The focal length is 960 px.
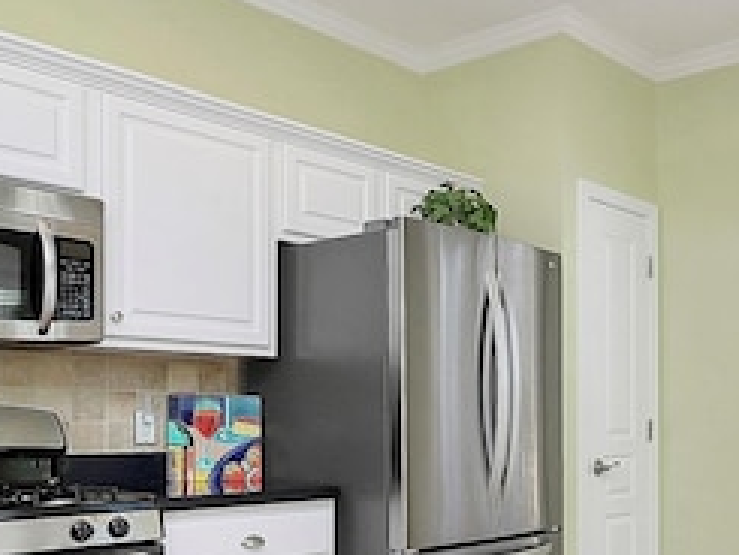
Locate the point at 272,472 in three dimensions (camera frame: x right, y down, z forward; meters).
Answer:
(-0.33, 0.70, 3.56)

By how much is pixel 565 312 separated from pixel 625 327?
1.33ft

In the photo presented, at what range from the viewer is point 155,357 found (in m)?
3.54

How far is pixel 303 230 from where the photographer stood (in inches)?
141

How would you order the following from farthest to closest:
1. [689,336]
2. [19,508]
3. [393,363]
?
[689,336], [393,363], [19,508]

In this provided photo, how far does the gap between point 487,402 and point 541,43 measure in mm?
1583

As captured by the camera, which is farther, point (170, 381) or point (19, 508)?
point (170, 381)

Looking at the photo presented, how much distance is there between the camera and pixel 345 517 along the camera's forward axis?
3.29 m

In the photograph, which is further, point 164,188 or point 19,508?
point 164,188

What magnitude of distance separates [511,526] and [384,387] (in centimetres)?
73

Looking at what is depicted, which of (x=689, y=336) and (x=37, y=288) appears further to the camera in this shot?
(x=689, y=336)

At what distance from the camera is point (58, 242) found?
9.82 feet

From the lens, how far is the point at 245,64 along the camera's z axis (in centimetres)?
393

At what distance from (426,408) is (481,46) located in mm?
1786

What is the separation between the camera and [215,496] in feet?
9.87

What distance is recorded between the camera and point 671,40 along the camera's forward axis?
4.14 m

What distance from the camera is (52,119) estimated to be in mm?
3075

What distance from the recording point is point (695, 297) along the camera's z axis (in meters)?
4.14

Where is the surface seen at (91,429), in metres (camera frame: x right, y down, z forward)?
(-0.86, 0.50, 3.34)

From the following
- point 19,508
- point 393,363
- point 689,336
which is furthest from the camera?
point 689,336

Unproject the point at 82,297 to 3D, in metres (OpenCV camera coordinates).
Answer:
(-0.78, 0.07, 3.02)

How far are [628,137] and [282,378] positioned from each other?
1881 mm

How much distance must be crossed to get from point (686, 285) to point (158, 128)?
2.25 m
